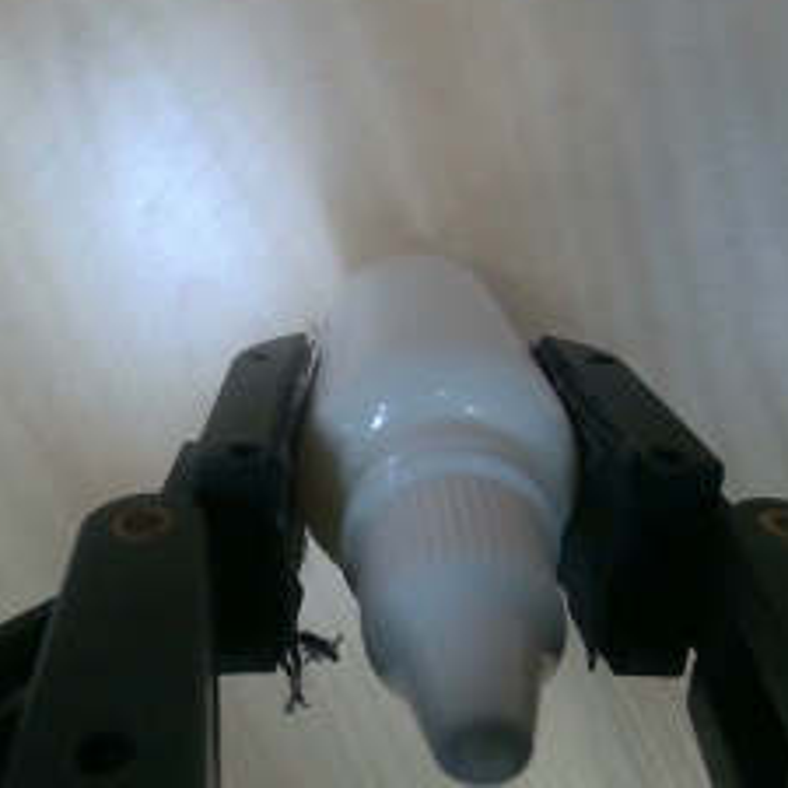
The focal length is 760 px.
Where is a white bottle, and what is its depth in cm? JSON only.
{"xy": [436, 439], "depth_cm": 7.7}
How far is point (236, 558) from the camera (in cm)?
7.7
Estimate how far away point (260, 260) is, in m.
0.138
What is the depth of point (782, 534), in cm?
6.9
